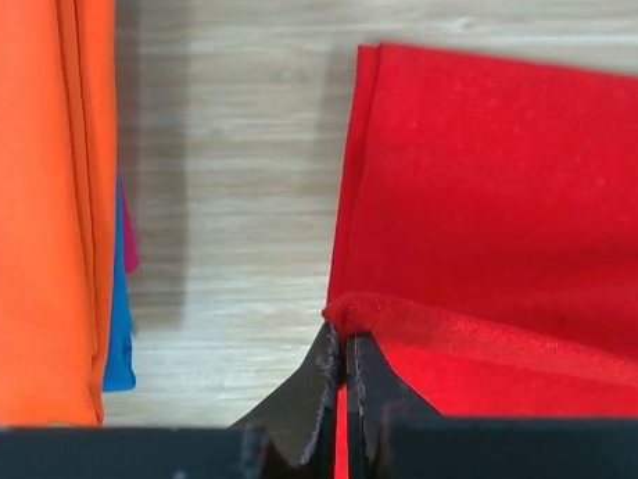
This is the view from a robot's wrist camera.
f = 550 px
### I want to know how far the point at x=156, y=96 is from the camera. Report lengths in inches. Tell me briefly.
The camera is 8.7 inches from the point at x=156, y=96.

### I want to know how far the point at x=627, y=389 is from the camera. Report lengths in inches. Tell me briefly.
The camera is 9.0 inches from the point at x=627, y=389.

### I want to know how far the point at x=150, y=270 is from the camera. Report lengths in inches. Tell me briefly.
The camera is 9.2 inches from the point at x=150, y=270.

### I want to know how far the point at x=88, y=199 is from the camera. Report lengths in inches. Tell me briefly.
The camera is 6.9 inches from the point at x=88, y=199.

